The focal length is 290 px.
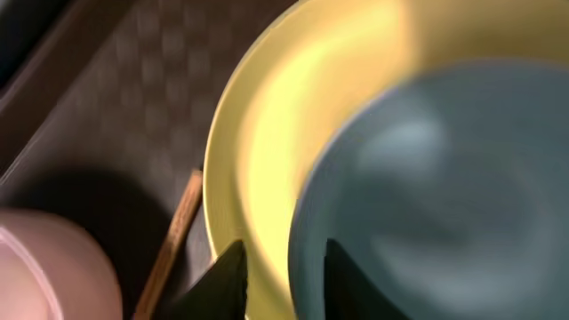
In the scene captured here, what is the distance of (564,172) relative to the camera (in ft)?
0.344

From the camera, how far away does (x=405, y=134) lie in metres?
0.119

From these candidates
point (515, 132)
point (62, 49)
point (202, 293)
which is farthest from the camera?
point (62, 49)

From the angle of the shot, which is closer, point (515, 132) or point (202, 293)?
point (202, 293)

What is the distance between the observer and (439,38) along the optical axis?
130mm

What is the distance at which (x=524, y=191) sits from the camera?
11.1cm

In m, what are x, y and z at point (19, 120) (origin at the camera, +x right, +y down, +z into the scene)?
(-0.135, -0.020, 0.146)

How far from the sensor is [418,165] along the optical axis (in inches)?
4.65

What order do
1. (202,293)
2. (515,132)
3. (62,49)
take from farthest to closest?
1. (62,49)
2. (515,132)
3. (202,293)

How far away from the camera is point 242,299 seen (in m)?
0.091

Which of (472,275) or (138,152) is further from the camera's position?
(138,152)

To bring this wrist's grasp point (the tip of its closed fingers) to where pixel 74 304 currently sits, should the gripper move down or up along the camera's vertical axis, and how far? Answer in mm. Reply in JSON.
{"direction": "down", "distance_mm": 25}

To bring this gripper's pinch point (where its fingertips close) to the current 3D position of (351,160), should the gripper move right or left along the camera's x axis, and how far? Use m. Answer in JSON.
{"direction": "right", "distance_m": 0.029}

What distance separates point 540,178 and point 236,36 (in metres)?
0.143

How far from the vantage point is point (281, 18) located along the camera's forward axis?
0.121m

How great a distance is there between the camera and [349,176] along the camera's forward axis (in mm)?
119

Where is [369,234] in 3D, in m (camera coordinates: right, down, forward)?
(0.036, 0.031, 0.118)

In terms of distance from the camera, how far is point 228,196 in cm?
13.2

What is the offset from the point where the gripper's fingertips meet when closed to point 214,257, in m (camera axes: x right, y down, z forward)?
(-0.029, 0.007, 0.029)

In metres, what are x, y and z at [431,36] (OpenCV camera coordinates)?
(0.068, -0.055, 0.130)

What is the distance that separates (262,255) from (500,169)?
0.352ft

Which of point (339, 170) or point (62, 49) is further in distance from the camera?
point (62, 49)

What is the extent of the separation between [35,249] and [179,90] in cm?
9.1

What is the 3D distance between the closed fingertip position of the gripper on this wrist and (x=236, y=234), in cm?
4.4

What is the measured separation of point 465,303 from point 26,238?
7.14 inches

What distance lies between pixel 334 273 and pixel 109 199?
12.4cm

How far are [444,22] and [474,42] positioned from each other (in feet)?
0.052
